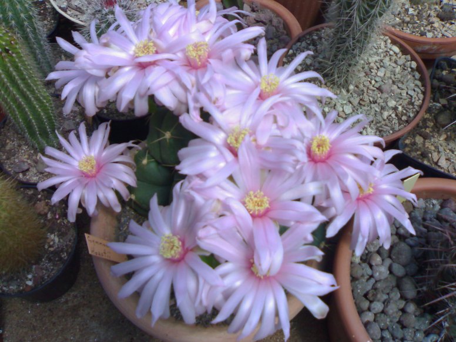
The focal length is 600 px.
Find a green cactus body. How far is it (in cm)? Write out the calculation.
Location: (150, 182)
Endpoints: (146, 149), (146, 215)
Size in the image = 215 - 149 = 66 px
True size ~ 4.8 cm
Distance = focal length * true size / size in the image = 600 * 4.8 / 66 = 43.6 cm
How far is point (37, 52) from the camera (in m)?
0.594
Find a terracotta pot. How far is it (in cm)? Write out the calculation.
Location: (403, 52)
Endpoints: (312, 27), (428, 104)
Size in the image = sqrt((428 - 312)**2 + (104 - 27)**2) = 139 px
True size ~ 13.6 cm
Distance = focal length * true size / size in the image = 600 * 13.6 / 139 = 58.7 cm
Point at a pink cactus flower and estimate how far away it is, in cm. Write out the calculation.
Location: (168, 258)
Endpoints: (153, 325), (181, 181)
Size in the image = sqrt((181 - 153)**2 + (325 - 181)**2) = 147 px
True size ~ 9.1 cm
Distance = focal length * true size / size in the image = 600 * 9.1 / 147 = 37.1 cm
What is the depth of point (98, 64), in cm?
39.4
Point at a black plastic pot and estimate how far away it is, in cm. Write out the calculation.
Location: (126, 128)
Endpoints: (97, 123), (148, 130)
Size in the image = sqrt((148 - 97)**2 + (130 - 123)**2) = 51 px
True size ~ 4.9 cm
Distance = focal length * true size / size in the image = 600 * 4.9 / 51 = 57.6 cm
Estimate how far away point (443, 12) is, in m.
0.667
